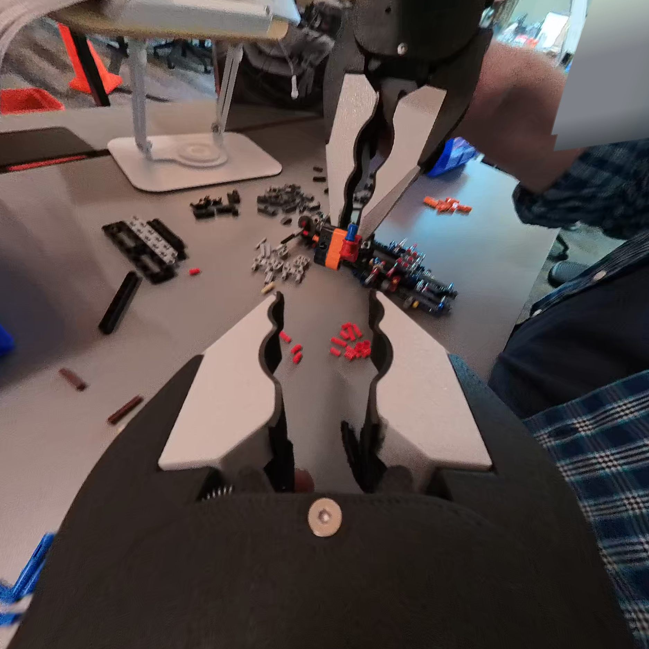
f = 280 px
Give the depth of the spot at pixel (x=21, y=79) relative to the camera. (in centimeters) approximately 230.9 centimeters
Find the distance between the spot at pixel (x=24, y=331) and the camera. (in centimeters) approximately 22.7 centimeters
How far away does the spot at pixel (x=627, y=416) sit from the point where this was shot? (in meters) approximately 0.141 meters
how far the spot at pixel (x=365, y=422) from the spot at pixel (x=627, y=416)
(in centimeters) approximately 15.0 centimeters
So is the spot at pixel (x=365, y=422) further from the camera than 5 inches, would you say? yes
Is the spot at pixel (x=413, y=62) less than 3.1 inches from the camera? no
